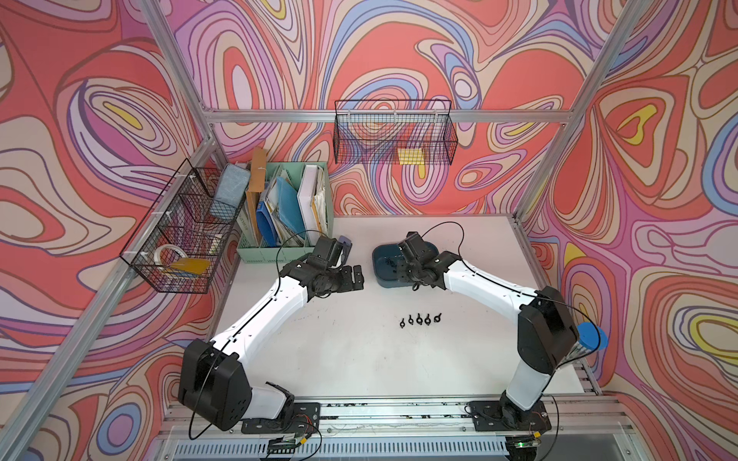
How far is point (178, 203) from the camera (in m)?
0.763
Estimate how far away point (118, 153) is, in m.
0.619
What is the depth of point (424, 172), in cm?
110.8
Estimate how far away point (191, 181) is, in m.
0.818
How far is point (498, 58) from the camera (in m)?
0.811
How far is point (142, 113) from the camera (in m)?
0.684
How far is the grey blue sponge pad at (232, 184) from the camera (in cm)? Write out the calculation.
Physical size ≈ 11.9 cm
Opposite edges: (223, 203), (241, 166)
Size in the image = √((241 - 223)² + (203 - 166)²) = 41 px
Focal length ≈ 280 px
Distance from the camera = focal length × physical size / size in the image = 280 × 11.9 / 41 = 81.3 cm
